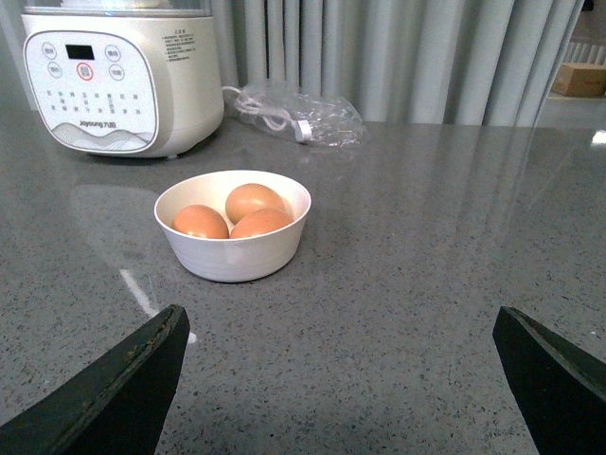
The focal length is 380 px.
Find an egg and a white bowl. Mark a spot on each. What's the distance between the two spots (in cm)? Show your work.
Egg: pixel (196, 220), depth ≈ 27.7 cm
White bowl: pixel (230, 260), depth ≈ 25.7 cm
Difference across the image ≈ 4.0 cm
Depth difference = 27.7 - 25.7 = 2.0 cm
Distance = √(difference across the image² + depth difference²) = √(4.0² + 2.0²) = 4.5 cm
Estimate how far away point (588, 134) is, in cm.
63.8
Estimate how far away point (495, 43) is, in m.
0.620
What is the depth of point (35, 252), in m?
0.312
